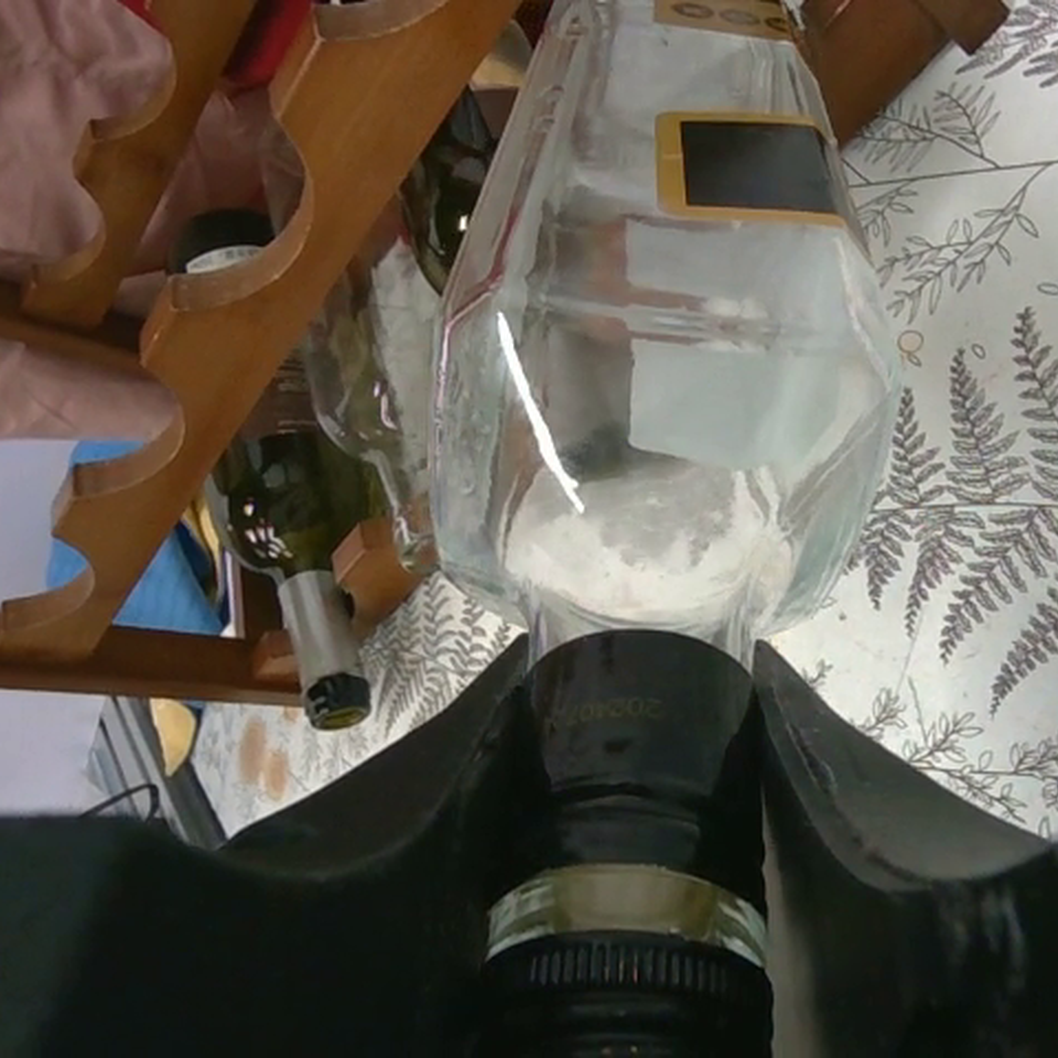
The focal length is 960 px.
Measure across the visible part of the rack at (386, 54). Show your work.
Real span ≈ 26.6 cm
Opposite edges: (110, 120), (110, 693)
Span in the image = 693 - 120 = 573 px
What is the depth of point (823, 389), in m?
0.129
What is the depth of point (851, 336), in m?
0.131
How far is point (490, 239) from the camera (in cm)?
13.9
